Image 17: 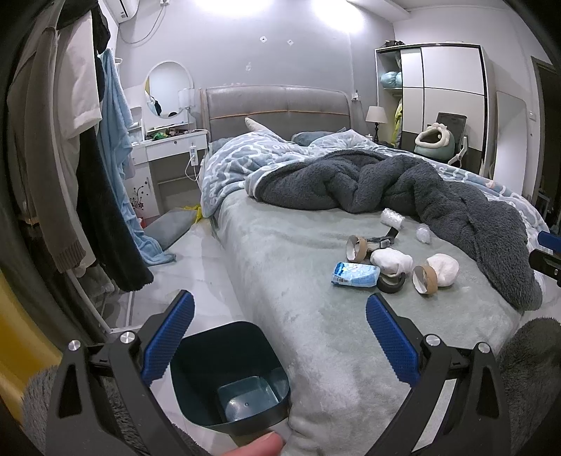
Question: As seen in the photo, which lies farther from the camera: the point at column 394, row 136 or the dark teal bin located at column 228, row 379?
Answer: The point at column 394, row 136.

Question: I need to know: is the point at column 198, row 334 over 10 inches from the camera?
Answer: Yes.

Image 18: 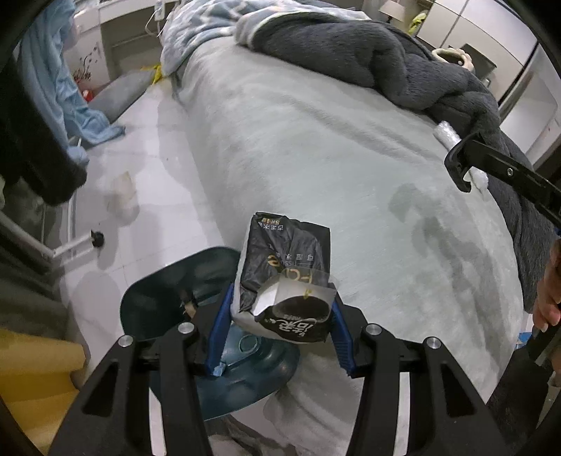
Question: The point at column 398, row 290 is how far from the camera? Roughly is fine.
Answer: 6 inches.

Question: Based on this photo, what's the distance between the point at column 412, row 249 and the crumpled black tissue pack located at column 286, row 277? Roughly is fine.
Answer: 5 inches.

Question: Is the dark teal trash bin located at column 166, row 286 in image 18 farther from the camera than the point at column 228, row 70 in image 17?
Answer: No.

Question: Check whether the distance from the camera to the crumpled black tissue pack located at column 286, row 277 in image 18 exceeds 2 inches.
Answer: Yes.

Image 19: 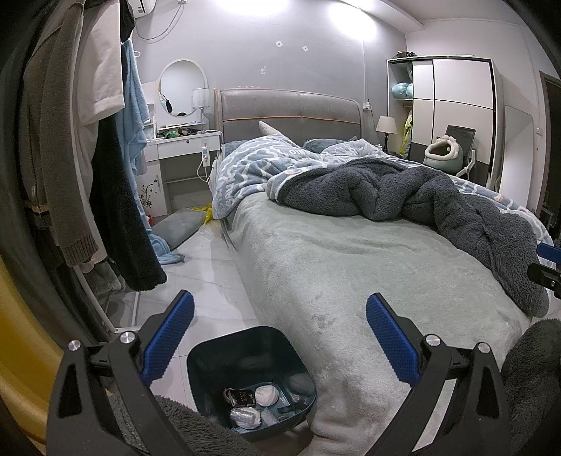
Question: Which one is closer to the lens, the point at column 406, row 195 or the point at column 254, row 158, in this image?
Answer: The point at column 406, row 195.

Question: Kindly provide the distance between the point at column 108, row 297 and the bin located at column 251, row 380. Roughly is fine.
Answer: 30 inches.

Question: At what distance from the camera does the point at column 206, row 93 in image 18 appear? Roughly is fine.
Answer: 13 inches.

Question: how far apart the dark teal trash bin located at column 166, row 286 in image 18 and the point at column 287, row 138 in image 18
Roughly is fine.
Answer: 11 inches.

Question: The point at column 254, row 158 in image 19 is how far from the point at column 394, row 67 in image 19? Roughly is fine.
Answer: 104 inches.

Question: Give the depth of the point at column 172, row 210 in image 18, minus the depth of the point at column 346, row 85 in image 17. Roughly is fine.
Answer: -54 inches.

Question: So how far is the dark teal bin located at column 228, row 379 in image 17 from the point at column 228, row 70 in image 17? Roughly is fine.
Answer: 86 inches.

